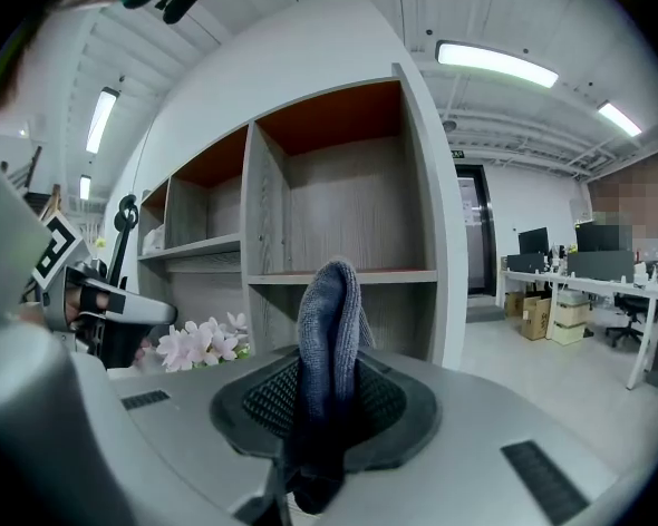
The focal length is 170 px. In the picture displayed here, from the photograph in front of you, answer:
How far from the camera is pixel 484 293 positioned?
2275 millimetres

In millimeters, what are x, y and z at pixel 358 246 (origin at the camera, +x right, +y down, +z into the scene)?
(55, -30, 312)

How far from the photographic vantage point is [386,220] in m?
0.29

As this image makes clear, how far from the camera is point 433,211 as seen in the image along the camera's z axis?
0.16m

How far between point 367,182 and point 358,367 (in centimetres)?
31.2

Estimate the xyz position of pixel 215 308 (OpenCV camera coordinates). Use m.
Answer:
(-0.339, 0.134, 0.441)

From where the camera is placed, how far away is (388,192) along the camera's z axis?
290mm

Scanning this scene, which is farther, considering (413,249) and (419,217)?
(413,249)

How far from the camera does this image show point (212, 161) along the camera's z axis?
316mm

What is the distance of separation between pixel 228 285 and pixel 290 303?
21.0 centimetres

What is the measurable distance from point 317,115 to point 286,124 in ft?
0.19

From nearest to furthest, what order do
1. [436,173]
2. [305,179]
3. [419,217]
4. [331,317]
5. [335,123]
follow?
[331,317]
[436,173]
[419,217]
[335,123]
[305,179]

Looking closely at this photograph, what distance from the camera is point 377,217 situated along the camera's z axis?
0.30 m

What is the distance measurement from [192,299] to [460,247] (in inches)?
29.66

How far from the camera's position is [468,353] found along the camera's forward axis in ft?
4.75

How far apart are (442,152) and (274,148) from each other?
12.98 inches

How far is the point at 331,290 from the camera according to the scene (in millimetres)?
97

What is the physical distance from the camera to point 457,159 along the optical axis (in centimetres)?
207.2

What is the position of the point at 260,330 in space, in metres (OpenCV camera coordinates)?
(-0.110, 0.108, 0.249)

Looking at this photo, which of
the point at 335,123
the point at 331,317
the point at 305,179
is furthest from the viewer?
the point at 305,179

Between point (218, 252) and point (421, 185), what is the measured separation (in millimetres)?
441

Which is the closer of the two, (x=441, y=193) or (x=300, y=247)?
(x=441, y=193)

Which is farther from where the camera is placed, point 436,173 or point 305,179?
point 305,179
